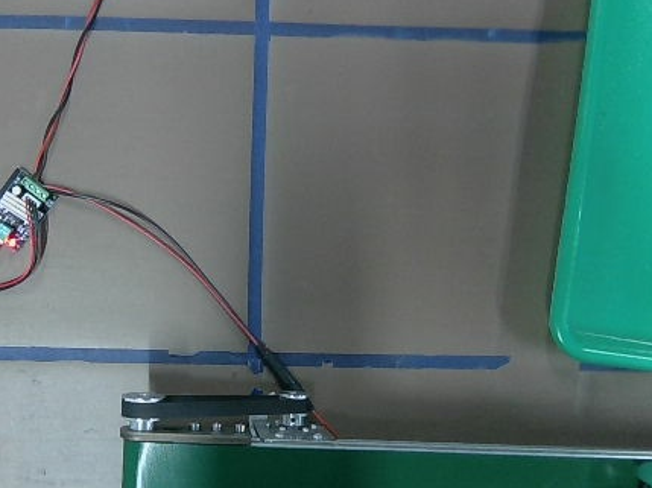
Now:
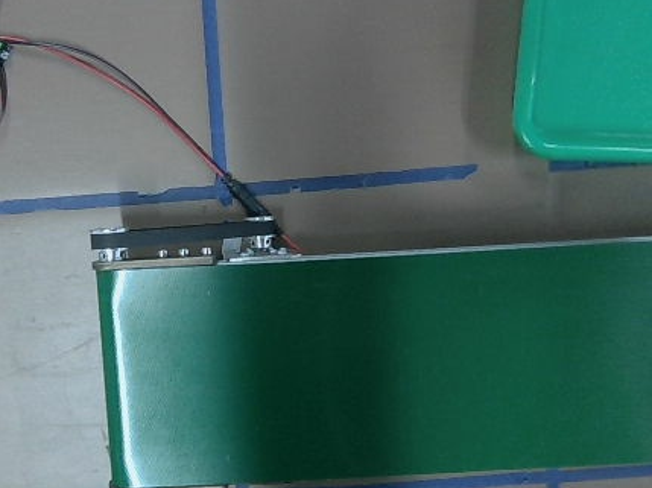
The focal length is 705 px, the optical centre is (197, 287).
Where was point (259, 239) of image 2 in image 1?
[292, 417]
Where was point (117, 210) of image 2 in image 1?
[146, 367]
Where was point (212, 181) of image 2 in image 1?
[245, 348]
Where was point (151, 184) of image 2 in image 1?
[182, 345]
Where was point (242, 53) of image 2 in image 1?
[286, 226]
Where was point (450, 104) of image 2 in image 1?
[486, 295]
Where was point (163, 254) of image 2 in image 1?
[195, 428]
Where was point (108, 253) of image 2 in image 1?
[139, 422]
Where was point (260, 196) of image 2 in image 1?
[292, 368]
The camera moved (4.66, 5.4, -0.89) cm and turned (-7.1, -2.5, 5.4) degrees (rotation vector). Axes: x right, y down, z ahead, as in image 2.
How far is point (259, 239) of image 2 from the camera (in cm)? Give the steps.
In image 1: (292, 417)
Lens distortion: small
With the camera's turn undone = (292, 417) rotated by (7.1, 2.5, -5.4) degrees = (330, 318)
Parallax in y = 318 - 239 = 79 px
Pixels from centre = 318 - 287 = 31 px
Depth = (focal length * move down - pixels from centre * move ahead) / parallax = (705 * 5.4 - 31 * (-0.89)) / 79 = (3807 - (-27.59)) / 79 = 3834.59 / 79 = 48.5 cm
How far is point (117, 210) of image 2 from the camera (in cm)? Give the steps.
In image 1: (146, 367)
Lens distortion: small
With the camera's turn undone = (146, 367) rotated by (7.1, 2.5, -5.4) degrees = (181, 282)
Parallax in y = 282 - 210 = 72 px
Pixels from centre = 282 - 287 = -5 px
Depth = (focal length * move down - pixels from centre * move ahead) / parallax = (705 * 5.4 - (-5) * (-0.89)) / 72 = (3807 - 4.45) / 72 = 3802.55 / 72 = 52.8 cm
